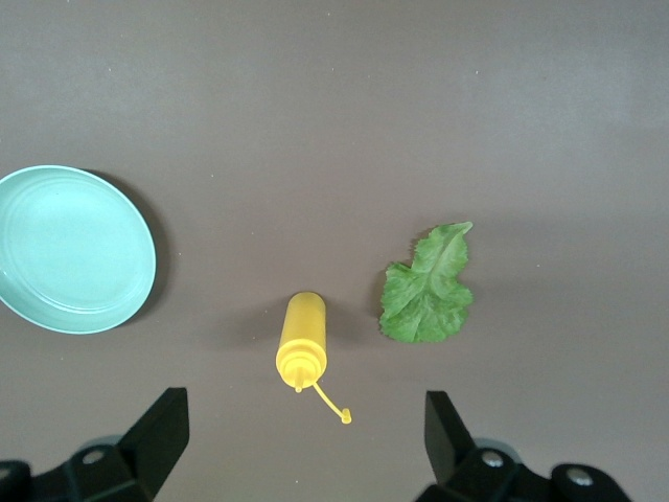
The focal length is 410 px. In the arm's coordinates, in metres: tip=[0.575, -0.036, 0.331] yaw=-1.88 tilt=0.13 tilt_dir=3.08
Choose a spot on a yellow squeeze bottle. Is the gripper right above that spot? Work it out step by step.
Yellow squeeze bottle: at (300, 356)
Where the gripper would land: (316, 237)
Gap right in the image ≈ -0.016 m
Gap up in the image ≈ -0.080 m
Image right, in the arm's axes = (cos(yaw), sin(yaw)) = (cos(-1.88), sin(-1.88)) = (-0.304, -0.953)
Image up, in the arm's axes = (-sin(yaw), cos(yaw)) = (0.953, -0.304)
Move = gap right * image right + gap up * image up = -0.016 * (-0.304, -0.953) + (-0.080) * (0.953, -0.304) = (-0.071, 0.040) m
Target = tip + move = (0.575, -0.036) + (-0.071, 0.040) = (0.504, 0.004) m
Length of the move = sqrt((-0.071)^2 + 0.040^2) = 0.081 m
Lined up (within 0.02 m)? 0.081 >= 0.02, so no
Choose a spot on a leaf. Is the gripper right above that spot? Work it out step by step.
Leaf: at (423, 298)
Where the gripper would land: (316, 237)
Gap right in the image ≈ 0.131 m
Gap up in the image ≈ -0.077 m
Image right, in the arm's axes = (cos(yaw), sin(yaw)) = (cos(-1.88), sin(-1.88)) = (-0.304, -0.953)
Image up, in the arm's axes = (-sin(yaw), cos(yaw)) = (0.953, -0.304)
Move = gap right * image right + gap up * image up = 0.131 * (-0.304, -0.953) + (-0.077) * (0.953, -0.304) = (-0.113, -0.101) m
Target = tip + move = (0.575, -0.036) + (-0.113, -0.101) = (0.462, -0.137) m
Length of the move = sqrt((-0.113)^2 + (-0.101)^2) = 0.152 m
Lined up (within 0.02 m)? 0.152 >= 0.02, so no
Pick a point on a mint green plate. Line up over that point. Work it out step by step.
Mint green plate: at (77, 251)
Where the gripper would land: (316, 237)
Gap right in the image ≈ -0.283 m
Gap up in the image ≈ -0.011 m
Image right, in the arm's axes = (cos(yaw), sin(yaw)) = (cos(-1.88), sin(-1.88)) = (-0.304, -0.953)
Image up, in the arm's axes = (-sin(yaw), cos(yaw)) = (0.953, -0.304)
Move = gap right * image right + gap up * image up = -0.283 * (-0.304, -0.953) + (-0.011) * (0.953, -0.304) = (0.076, 0.273) m
Target = tip + move = (0.575, -0.036) + (0.076, 0.273) = (0.651, 0.237) m
Length of the move = sqrt(0.076^2 + 0.273^2) = 0.283 m
Lined up to begin with (within 0.02 m)? 0.283 >= 0.02, so no
